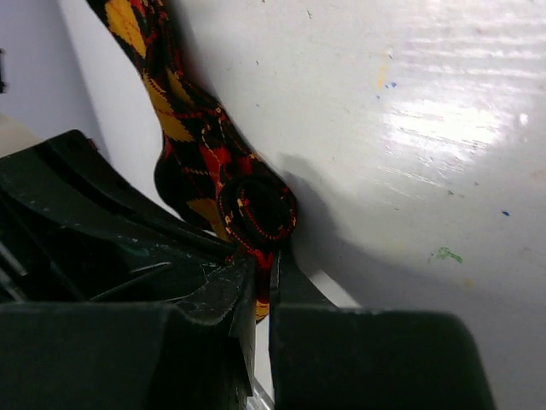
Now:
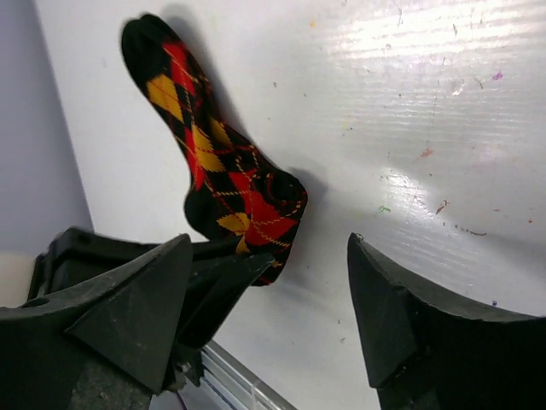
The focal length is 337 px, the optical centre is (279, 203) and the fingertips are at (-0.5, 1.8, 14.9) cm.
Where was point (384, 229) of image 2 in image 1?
[443, 286]
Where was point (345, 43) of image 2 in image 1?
out of view
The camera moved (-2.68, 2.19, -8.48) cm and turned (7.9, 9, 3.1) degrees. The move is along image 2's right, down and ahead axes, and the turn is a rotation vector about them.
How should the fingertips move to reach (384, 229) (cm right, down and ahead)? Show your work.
In image 1: (443, 286)
Lens distortion: small
With the camera's turn undone = (443, 286) rotated by (-7.9, -9, -3.1) degrees = (392, 323)
Disparity in y = 323 − 229 = 94 px
Pixels from centre = 323 − 203 = 120 px
Depth = (focal length × move down − pixels from centre × move ahead) ÷ disparity = (337 × 2.19 − 120 × (-8.48)) ÷ 94 = (738.03 − (-1017.6)) ÷ 94 = 1755.63 ÷ 94 = 18.7 cm
Right of the camera = (x − centre x) × depth ÷ focal length = (384 − 279) × 18.7 ÷ 337 = 5.8 cm
Down from the camera = (y − centre y) × depth ÷ focal length = (229 − 203) × 18.7 ÷ 337 = 1.4 cm
Offset = (right, down, depth) − fingertips = (5.8, 1.4, 18.7) − (-0.5, 1.8, 14.9) = (6.3, -0.4, 3.8) cm
Between the fingers? no
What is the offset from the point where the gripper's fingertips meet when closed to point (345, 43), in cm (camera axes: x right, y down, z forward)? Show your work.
In image 1: out of view, so can't triangulate
Depth by eye ≈ 17.1 cm
Right of the camera = (x − centre x) × depth ÷ focal length = (345 − 279) × 17.1 ÷ 337 = 3.3 cm
Down from the camera = (y − centre y) × depth ÷ focal length = (43 − 203) × 17.1 ÷ 337 = -8.1 cm
Offset = (right, down, depth) − fingertips = (3.3, -8.1, 17.1) − (-0.5, 1.8, 14.9) = (3.8, -9.9, 2.2) cm
Between the fingers? no
